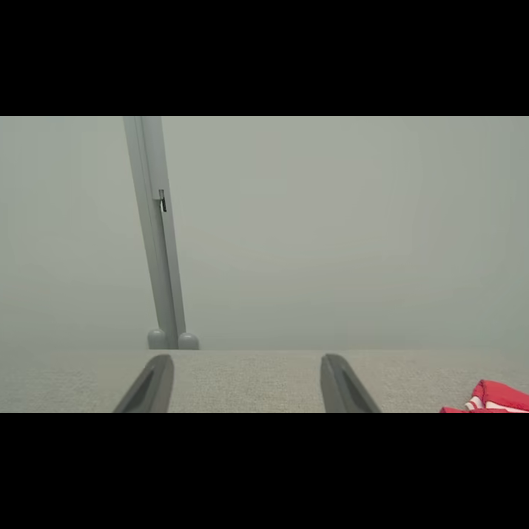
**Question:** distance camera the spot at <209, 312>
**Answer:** 27.6in

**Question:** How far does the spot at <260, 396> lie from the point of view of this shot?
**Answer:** 11.9in

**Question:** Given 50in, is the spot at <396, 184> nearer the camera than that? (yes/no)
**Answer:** yes

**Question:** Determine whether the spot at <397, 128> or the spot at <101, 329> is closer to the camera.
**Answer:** the spot at <397, 128>

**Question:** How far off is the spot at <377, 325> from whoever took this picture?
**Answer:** 27.4in

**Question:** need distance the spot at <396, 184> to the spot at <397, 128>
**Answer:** 3.2in

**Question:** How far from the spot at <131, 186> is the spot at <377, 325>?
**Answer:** 20.1in

